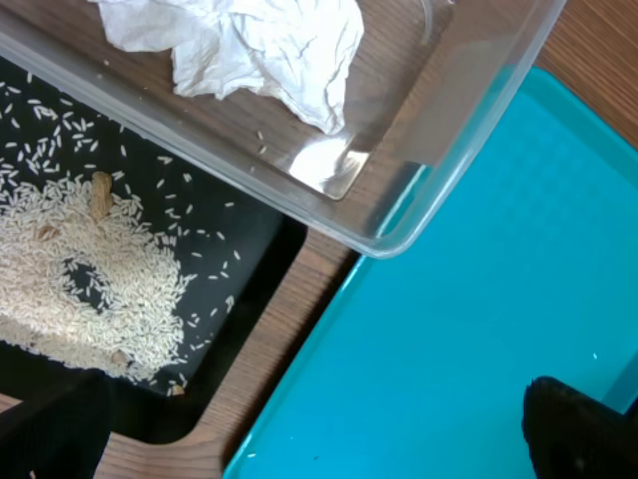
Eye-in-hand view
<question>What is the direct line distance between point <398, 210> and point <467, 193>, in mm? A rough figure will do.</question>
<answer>roughly 108 mm</answer>
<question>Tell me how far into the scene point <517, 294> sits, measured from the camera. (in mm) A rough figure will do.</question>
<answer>roughly 352 mm</answer>
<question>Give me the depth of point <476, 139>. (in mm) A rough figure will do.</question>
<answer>roughly 214 mm</answer>
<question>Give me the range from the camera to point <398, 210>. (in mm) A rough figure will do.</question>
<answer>roughly 241 mm</answer>
